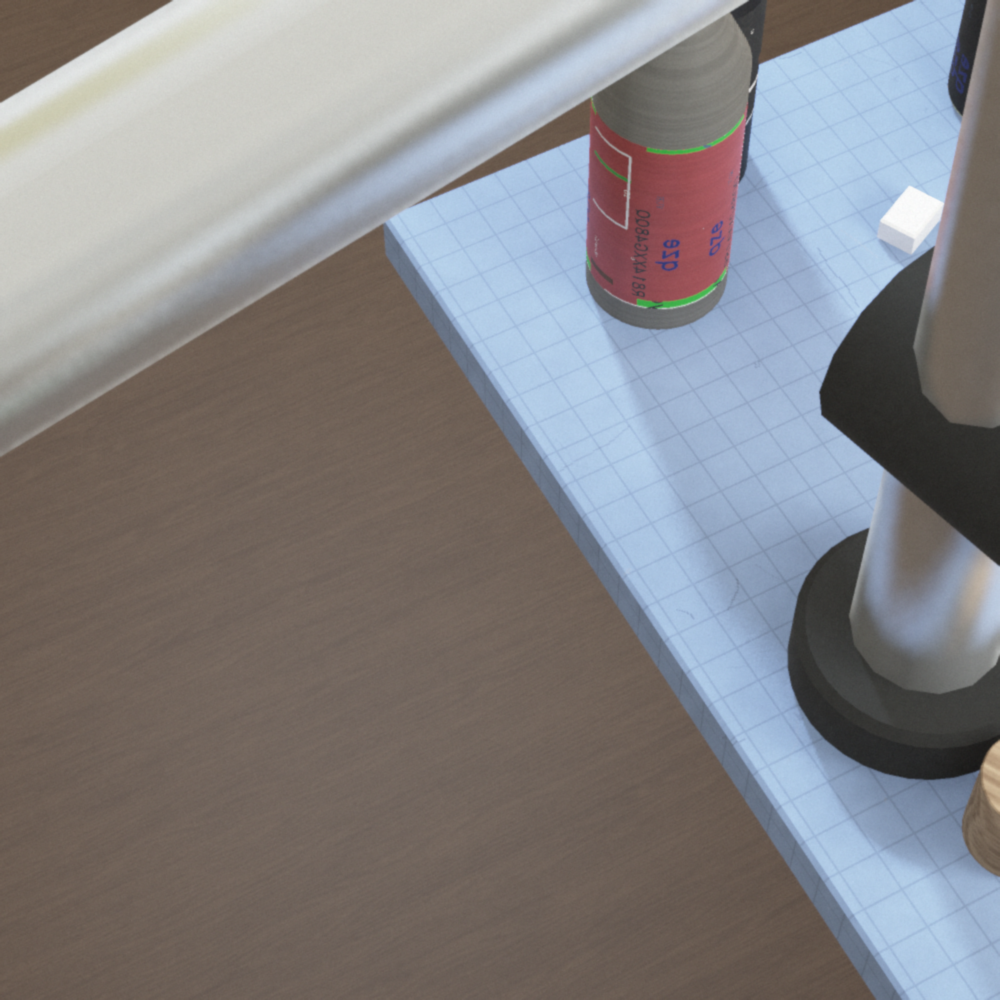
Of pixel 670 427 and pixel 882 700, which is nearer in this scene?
pixel 882 700

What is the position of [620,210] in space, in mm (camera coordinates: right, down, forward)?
(51, -122, 937)

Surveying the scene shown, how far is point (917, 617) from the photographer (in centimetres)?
81.1

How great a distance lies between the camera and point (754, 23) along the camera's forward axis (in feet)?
3.13

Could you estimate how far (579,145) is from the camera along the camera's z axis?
1.06 meters

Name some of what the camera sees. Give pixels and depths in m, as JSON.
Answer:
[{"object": "block", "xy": [910, 220], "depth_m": 1.011}]

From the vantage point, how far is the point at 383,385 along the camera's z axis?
2.12m

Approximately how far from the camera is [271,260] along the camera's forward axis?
439 mm

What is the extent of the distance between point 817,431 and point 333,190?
55.6 centimetres

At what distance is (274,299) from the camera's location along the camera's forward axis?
2175 mm

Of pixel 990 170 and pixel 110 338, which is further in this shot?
pixel 990 170

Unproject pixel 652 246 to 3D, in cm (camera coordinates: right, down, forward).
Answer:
(6.5, -10.8, 94.7)

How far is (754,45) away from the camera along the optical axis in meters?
0.97

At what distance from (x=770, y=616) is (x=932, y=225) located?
224mm

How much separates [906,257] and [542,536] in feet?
3.36

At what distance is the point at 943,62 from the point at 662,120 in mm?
260

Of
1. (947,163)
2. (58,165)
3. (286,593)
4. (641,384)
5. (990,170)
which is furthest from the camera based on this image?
(286,593)

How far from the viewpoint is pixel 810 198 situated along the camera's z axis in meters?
1.04
